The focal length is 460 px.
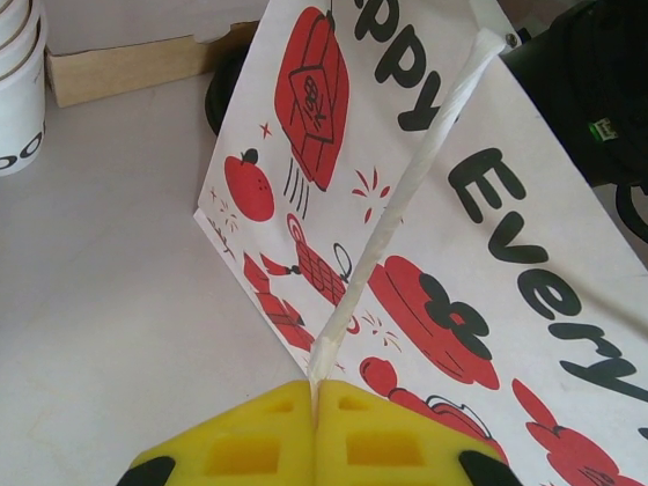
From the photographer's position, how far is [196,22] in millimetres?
331

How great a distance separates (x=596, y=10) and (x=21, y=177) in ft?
1.02

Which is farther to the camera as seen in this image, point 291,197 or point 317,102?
point 291,197

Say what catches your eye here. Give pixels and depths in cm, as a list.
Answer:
- bag (517, 284): 12.5 cm

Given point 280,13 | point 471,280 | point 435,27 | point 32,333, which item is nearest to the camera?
point 435,27

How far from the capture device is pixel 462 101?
0.359 ft

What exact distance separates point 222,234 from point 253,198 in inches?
2.78

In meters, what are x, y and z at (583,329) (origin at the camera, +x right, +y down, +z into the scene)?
(0.065, 0.022, 0.116)

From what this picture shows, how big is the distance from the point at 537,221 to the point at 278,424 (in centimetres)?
7.8

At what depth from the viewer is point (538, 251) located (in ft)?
0.38

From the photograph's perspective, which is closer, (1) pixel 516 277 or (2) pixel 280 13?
(1) pixel 516 277

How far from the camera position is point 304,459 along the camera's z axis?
6.3 cm

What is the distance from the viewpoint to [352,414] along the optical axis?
76mm

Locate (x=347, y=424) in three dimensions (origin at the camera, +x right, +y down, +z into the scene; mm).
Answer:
(4, 29, 73)

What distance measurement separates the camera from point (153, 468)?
6.1cm

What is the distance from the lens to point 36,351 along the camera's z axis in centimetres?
25.9

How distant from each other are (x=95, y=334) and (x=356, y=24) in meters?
0.24

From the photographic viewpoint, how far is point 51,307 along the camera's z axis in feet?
0.88
